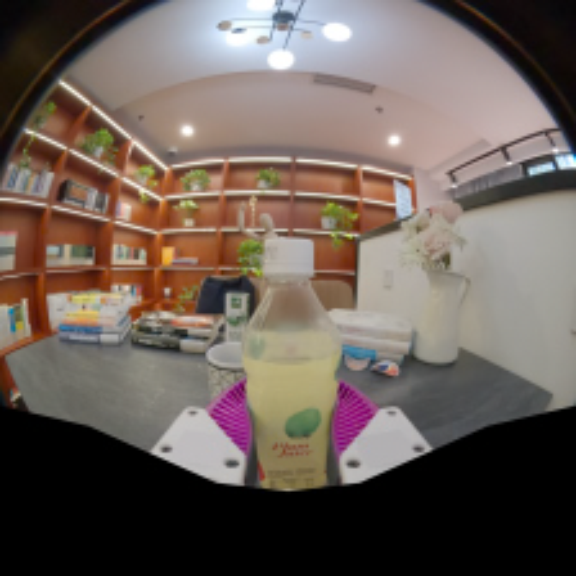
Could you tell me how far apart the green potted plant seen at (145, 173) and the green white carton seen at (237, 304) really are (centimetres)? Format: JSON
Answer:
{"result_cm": 235.3}
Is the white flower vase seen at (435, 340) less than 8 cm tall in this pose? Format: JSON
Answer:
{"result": false}
